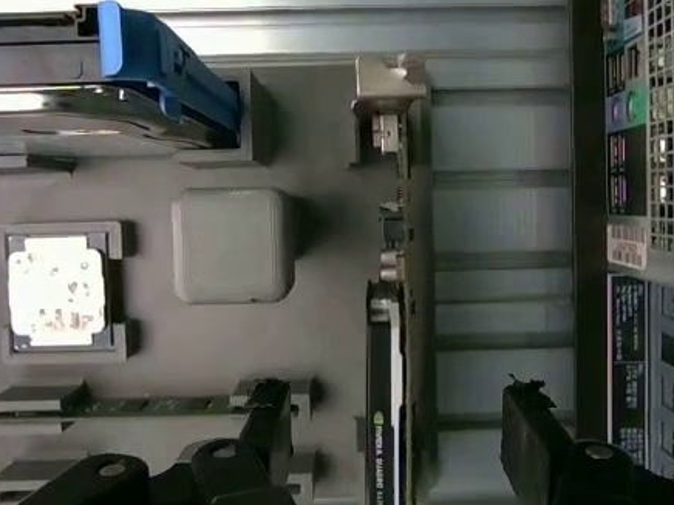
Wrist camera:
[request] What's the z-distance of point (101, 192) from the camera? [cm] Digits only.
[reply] 29.5
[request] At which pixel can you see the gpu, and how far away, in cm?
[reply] (384, 456), 22.5cm
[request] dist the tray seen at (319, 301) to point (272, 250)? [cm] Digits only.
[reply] 14.7
